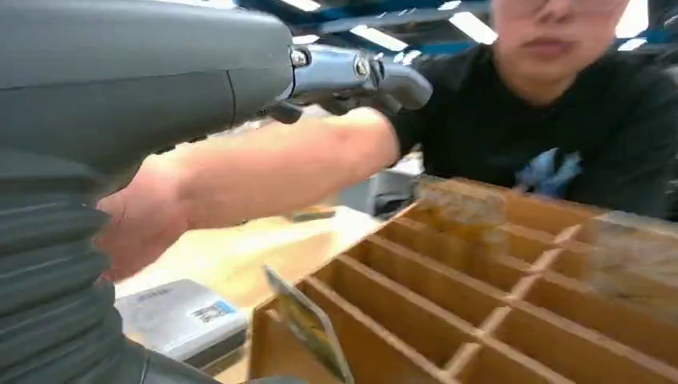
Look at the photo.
> How far away does pixel x=231, y=342 sit from the point where this was shot? In millimeters, please. No need to be exact.
Pixel x=231, y=342 has a depth from the camera of 268 mm.
> How far does the camera sit from pixel x=224, y=311? In millimeters, please. No need to be exact.
The distance between the lens and pixel x=224, y=311 is 276 mm.
> How far would I have to move to get from pixel x=231, y=342 to pixel x=224, y=311 in a straight line? In millimeters, please. No need to be exact.
Measured in 3D, the distance from pixel x=231, y=342 to pixel x=224, y=311 is 24 mm.
> Pixel x=256, y=271 closer than 1000 mm to the lens?
yep
